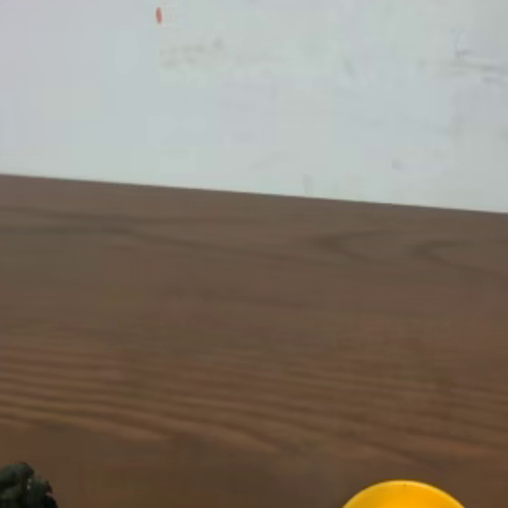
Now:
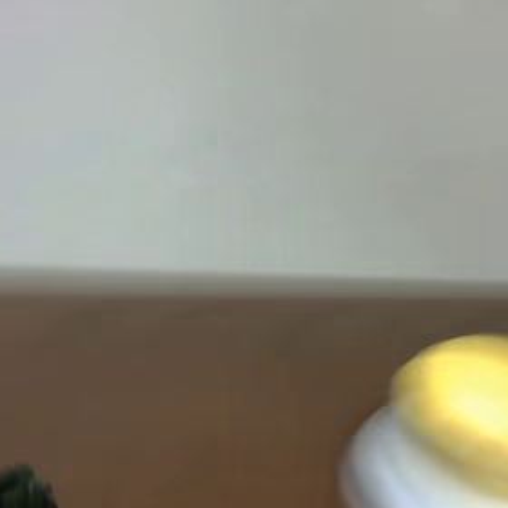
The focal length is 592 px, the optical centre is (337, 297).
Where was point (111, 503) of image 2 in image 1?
[380, 401]
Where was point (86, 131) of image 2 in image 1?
[359, 43]
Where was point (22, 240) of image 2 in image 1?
[294, 153]
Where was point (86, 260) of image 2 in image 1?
[348, 174]
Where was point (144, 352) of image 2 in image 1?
[404, 265]
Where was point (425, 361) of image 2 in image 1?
out of view
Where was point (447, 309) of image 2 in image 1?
out of view
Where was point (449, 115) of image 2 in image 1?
out of view
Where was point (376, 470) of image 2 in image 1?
out of view
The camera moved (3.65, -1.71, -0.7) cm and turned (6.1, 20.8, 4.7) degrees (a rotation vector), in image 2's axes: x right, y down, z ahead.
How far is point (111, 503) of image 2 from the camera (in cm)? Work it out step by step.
Match in image 1: (380, 401)
Lens distortion: small
With the camera's turn undone = (380, 401) rotated by (-6.1, -20.8, -4.7) degrees = (170, 479)
Disparity in x = 170 - 111 = 59 px
Pixels from centre = 170 - 337 = -167 px
Depth = (focal length × move right - pixels from centre × move ahead) / disparity = (592 × 3.65 - (-167) × (-0.7)) / 59 = (2160.8 - 116.9) / 59 = 2043.9 / 59 = 34.6 cm
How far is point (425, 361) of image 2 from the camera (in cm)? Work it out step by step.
Match in image 1: out of view, so can't triangulate
Depth by eye ≈ 37.6 cm
